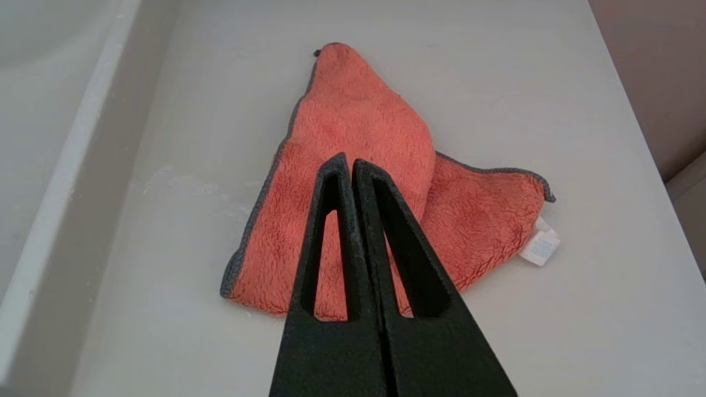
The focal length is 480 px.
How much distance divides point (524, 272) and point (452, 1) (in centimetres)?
23.5

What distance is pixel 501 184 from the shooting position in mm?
297

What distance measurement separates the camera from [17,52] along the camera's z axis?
1.270 ft

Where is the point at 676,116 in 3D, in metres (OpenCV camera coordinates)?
(0.383, -0.098, 0.587)

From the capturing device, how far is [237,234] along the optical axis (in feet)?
0.979

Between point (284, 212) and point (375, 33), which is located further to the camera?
point (375, 33)

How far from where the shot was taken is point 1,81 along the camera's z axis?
1.312 feet

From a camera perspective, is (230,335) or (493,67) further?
(493,67)

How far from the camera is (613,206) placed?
32.8cm

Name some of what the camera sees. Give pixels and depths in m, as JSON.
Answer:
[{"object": "counter", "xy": [586, 108], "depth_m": 0.365}, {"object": "towel", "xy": [370, 125], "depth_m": 0.301}]

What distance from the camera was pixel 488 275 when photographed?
29.9 cm

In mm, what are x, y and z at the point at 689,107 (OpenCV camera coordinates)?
(390, -106, 576)

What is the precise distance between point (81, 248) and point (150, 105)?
0.410ft

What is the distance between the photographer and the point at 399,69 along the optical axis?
0.366m

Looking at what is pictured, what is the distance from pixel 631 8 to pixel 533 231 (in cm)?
31.0

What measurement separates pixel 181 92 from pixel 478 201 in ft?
0.734

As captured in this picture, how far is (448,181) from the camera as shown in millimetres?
303

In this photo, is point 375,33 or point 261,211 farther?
point 375,33
